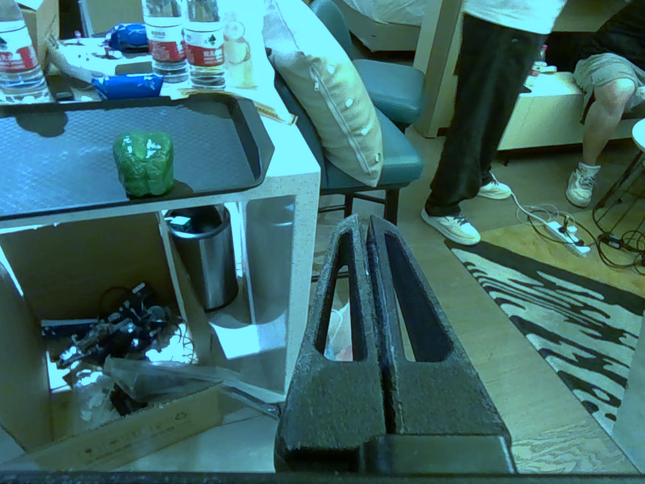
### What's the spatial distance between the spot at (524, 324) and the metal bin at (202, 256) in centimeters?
115 cm

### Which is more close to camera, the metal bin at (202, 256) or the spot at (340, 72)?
the spot at (340, 72)

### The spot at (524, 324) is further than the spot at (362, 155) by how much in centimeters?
50 cm

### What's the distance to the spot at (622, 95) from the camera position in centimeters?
189 cm

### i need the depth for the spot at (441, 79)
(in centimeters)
235 cm

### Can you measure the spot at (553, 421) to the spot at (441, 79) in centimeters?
178 cm

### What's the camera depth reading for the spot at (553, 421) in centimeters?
130 cm

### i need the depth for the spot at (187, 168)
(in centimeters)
61 cm

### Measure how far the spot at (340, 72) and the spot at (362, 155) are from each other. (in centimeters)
21 cm

